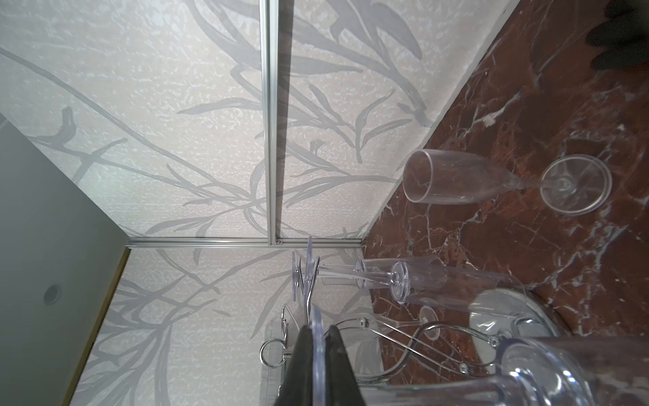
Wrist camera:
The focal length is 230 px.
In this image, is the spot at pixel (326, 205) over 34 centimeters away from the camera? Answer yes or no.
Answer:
Yes
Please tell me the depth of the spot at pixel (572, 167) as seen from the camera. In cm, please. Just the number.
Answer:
28.1
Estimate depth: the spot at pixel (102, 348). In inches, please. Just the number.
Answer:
28.7
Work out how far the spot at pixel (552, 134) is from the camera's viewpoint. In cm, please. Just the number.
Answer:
30.2
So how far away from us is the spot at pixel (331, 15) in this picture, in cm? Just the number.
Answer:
39.0
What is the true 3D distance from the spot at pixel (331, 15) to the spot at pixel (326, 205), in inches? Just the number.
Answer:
21.2
